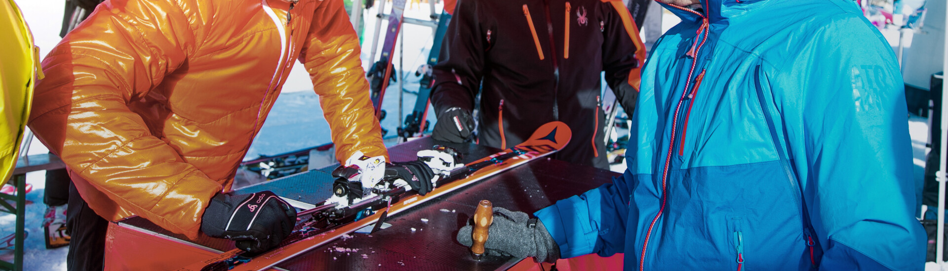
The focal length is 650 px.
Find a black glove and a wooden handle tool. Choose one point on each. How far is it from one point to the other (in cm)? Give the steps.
Black glove: pixel (516, 237), depth: about 146.5 cm
Wooden handle tool: pixel (482, 227), depth: about 140.1 cm
Difference across the image: about 8.3 cm
Depth difference = 146.5 - 140.1 = 6.4 cm
Total distance = sqrt(difference across the image^2 + depth difference^2) = sqrt(8.3^2 + 6.4^2) = 10.5 cm
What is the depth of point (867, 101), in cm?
96.0
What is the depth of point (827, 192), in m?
0.995
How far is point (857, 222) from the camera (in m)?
0.970
